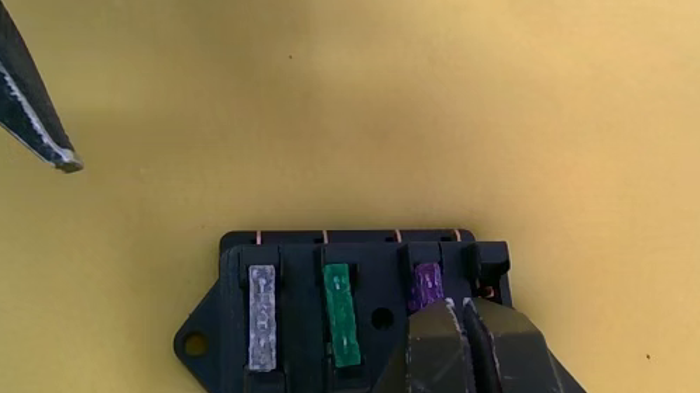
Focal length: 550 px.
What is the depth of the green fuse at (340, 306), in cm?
12.0
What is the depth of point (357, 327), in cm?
12.1
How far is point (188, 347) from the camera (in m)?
0.119
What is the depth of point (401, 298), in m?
0.126
